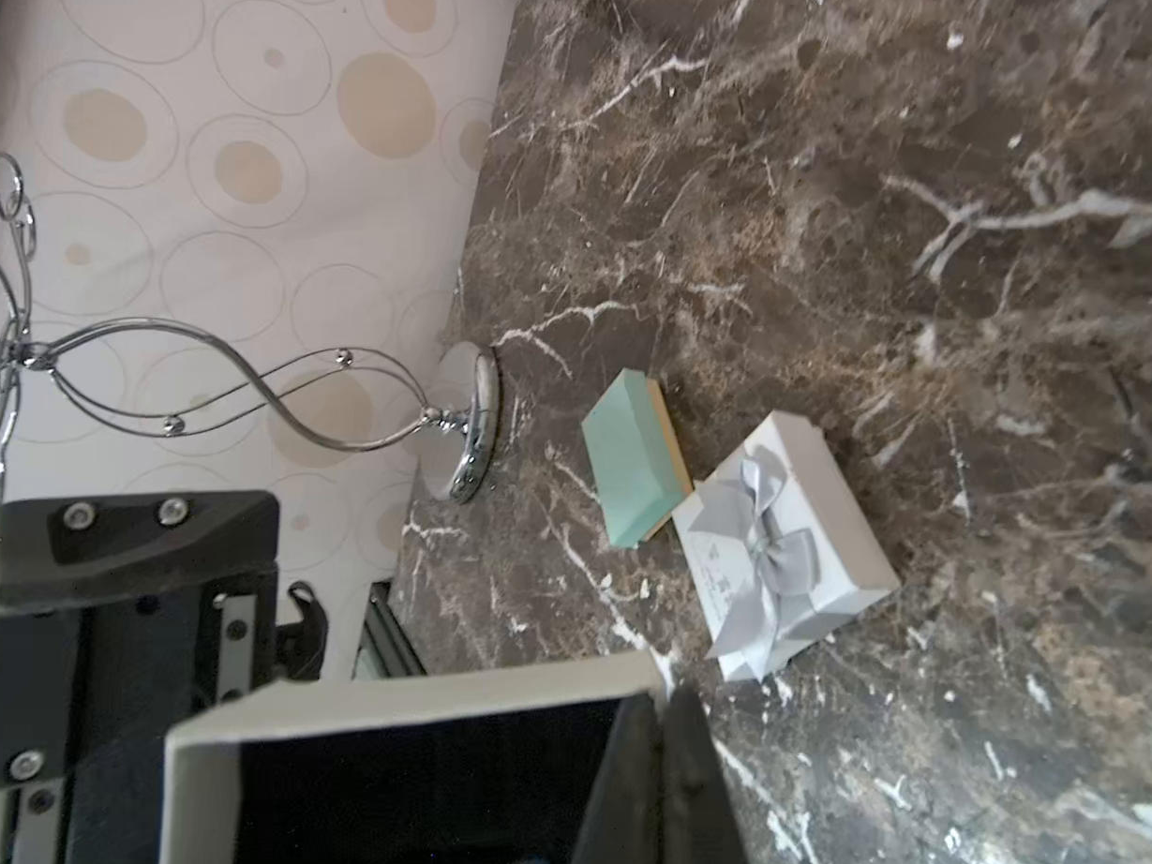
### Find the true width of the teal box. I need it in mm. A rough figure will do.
54

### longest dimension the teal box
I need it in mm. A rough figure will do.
83

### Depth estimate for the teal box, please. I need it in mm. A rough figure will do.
344

